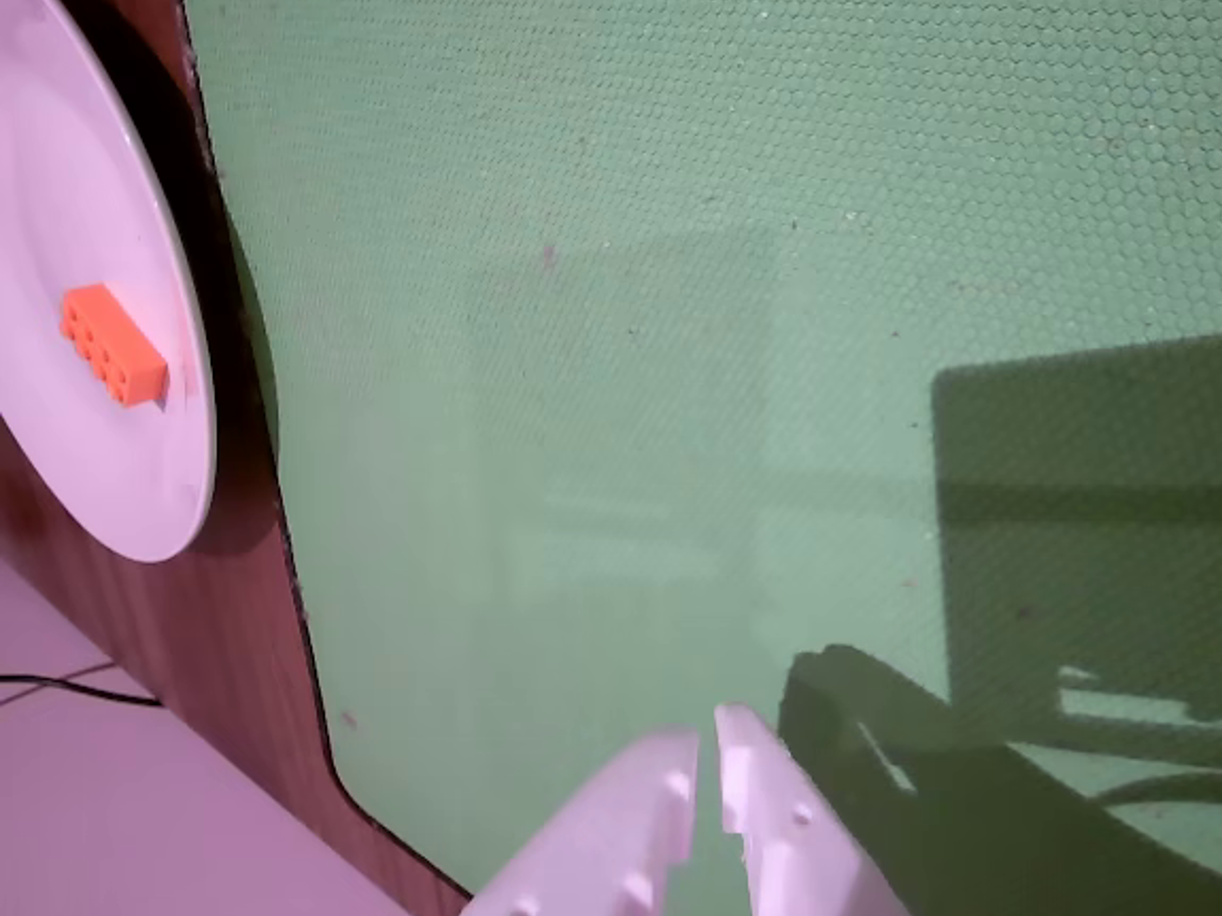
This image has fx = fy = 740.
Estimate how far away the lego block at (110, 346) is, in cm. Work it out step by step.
Physical size ≈ 1.8 cm
Opposite edges: (90, 363), (137, 326)
Size in pixels = √((137 - 90)² + (363 - 326)²) = 60 px
Distance from the camera = focal length · physical size / size in pixels = 740 · 1.8 / 60 = 22.2 cm
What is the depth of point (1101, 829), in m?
0.10
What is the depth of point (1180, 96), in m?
0.07
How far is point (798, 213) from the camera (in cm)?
10.2
